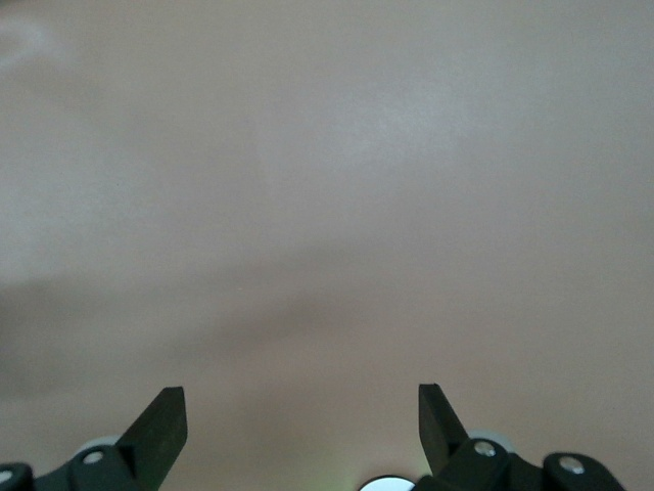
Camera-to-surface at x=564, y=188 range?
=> It's about 24in away.
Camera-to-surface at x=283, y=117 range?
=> It's about 25in away.
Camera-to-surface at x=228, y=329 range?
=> It's about 27in away.
